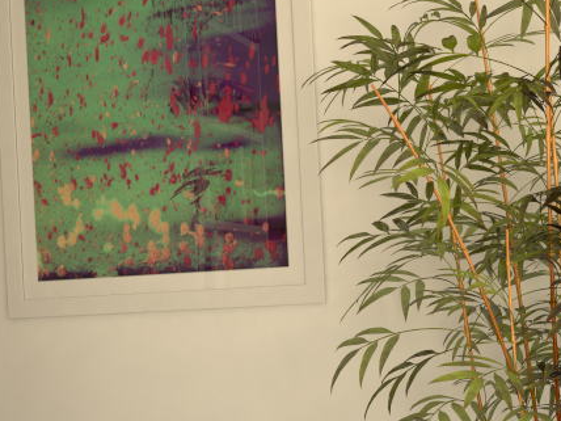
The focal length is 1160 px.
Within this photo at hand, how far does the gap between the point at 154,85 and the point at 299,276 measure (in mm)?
581

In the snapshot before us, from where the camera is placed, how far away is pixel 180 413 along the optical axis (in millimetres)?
2772

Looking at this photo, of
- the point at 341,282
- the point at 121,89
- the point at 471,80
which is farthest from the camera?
the point at 121,89

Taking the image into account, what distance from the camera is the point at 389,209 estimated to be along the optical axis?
2.63m

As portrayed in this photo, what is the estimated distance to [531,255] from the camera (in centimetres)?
204

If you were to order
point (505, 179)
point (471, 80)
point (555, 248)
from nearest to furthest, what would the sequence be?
point (555, 248) → point (505, 179) → point (471, 80)

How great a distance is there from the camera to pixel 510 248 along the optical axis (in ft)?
7.18

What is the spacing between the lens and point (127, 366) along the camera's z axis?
9.27 ft

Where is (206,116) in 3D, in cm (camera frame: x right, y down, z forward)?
(-17, -22, 278)

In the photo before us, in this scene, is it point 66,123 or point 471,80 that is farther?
point 66,123

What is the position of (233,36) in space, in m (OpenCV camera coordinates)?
(-0.11, -0.40, 2.77)

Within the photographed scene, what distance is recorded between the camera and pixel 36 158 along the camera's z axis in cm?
292

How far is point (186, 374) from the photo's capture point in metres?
2.77

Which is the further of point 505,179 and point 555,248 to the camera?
point 505,179

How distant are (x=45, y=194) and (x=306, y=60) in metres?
0.73

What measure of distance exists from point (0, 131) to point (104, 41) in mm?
350

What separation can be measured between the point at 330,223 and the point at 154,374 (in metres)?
0.57

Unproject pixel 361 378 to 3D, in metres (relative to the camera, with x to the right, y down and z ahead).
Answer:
(0.15, 0.31, 2.13)

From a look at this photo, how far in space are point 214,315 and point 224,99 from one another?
1.67 ft

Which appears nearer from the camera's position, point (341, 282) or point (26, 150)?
point (341, 282)

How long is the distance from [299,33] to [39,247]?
829mm

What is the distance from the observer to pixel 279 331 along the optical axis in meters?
2.70

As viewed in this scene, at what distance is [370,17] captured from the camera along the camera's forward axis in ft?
8.77
